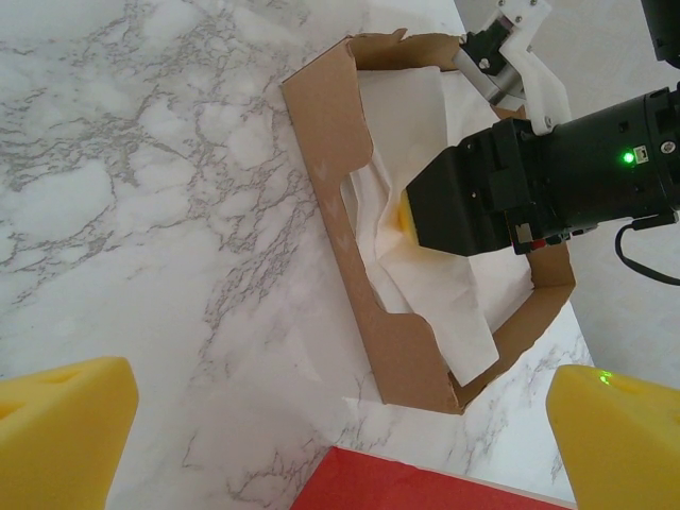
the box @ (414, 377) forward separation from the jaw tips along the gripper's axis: 10 centimetres
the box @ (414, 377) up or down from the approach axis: Down
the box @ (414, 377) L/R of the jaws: Right
